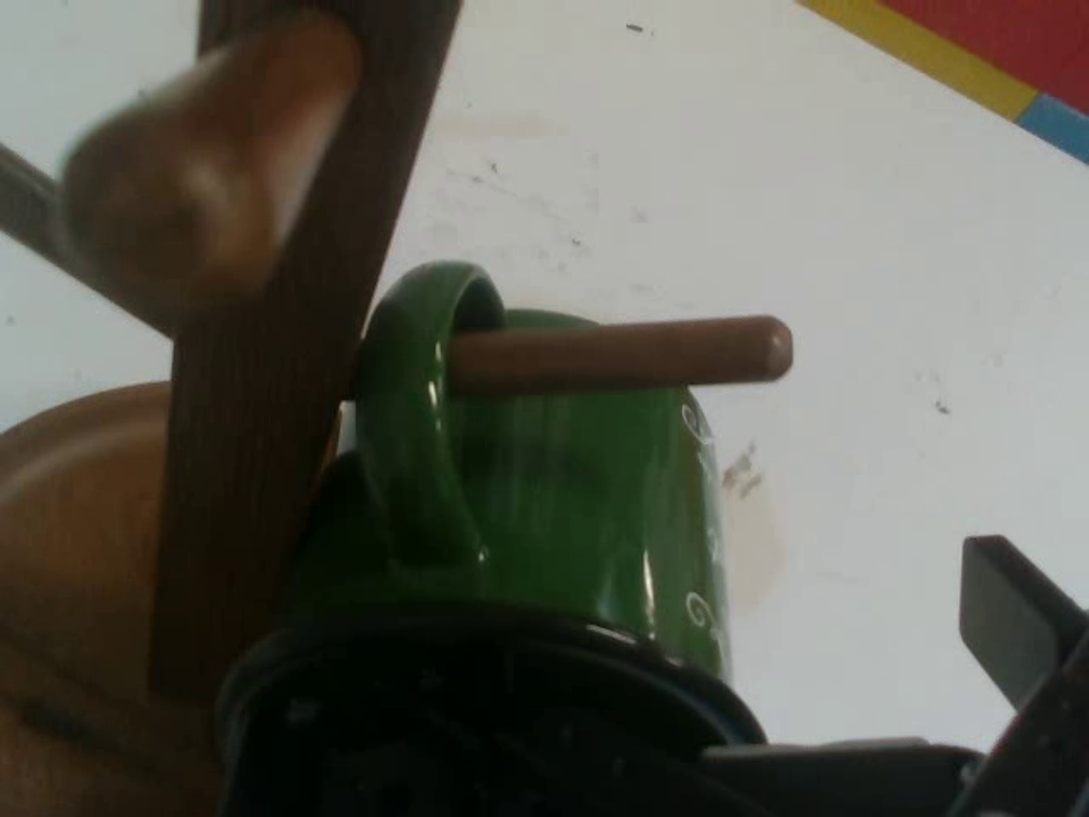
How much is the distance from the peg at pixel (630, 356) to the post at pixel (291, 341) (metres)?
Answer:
My estimate is 0.044m.
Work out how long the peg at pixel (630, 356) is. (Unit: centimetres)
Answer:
Roughly 4.7cm.
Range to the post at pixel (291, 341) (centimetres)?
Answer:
I'd estimate 13.2cm.
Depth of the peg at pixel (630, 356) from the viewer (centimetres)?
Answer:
Around 13.8cm.
